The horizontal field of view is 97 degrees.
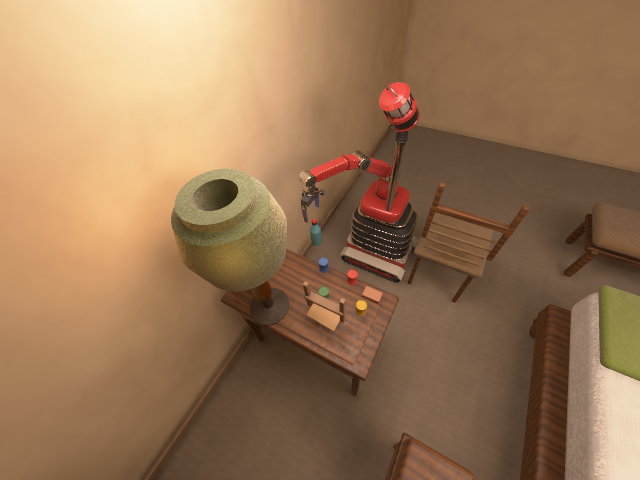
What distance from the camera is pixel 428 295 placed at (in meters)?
2.573

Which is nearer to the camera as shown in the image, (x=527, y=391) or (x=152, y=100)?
(x=152, y=100)

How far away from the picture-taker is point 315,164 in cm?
250.2

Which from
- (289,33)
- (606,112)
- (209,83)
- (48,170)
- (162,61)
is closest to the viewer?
(48,170)

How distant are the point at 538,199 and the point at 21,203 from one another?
407.9 centimetres

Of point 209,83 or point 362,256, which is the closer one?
point 209,83

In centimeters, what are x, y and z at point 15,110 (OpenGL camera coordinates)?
(-82.9, 35.2, -77.6)

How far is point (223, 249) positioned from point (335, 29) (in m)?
1.927

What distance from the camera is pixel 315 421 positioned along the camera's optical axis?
2.043 metres

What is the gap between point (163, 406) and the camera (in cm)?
180.2

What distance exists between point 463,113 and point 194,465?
15.167 feet

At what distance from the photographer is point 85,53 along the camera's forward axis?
86.4 cm

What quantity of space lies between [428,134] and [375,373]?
3.332 meters

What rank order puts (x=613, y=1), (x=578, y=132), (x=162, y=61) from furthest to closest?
(x=578, y=132) > (x=613, y=1) > (x=162, y=61)

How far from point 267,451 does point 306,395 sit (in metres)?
0.426

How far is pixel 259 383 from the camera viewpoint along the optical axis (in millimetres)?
2220

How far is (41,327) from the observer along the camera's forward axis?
1.021m

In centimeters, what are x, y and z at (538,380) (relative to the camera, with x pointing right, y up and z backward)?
(138.5, -89.1, -180.8)

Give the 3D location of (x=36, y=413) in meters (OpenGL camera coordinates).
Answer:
(-1.106, -0.677, -1.113)

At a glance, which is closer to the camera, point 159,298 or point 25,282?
point 25,282

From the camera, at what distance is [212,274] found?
39.76 inches

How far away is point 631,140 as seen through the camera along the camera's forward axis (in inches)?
124.20

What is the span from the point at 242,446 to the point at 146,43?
7.683 ft
